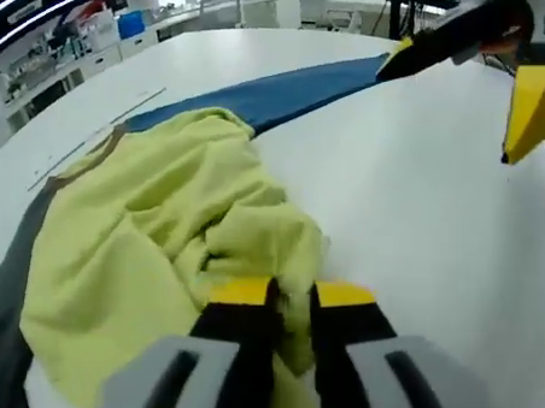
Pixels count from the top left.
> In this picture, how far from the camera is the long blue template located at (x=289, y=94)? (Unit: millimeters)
289 millimeters
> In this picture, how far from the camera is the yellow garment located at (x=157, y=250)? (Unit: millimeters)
134 millimeters
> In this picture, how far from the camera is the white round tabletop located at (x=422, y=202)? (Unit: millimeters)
161 millimeters
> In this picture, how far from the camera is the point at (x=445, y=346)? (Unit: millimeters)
97 millimeters
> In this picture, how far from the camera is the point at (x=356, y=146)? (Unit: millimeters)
214 millimeters
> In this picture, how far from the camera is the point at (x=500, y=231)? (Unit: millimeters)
129 millimeters
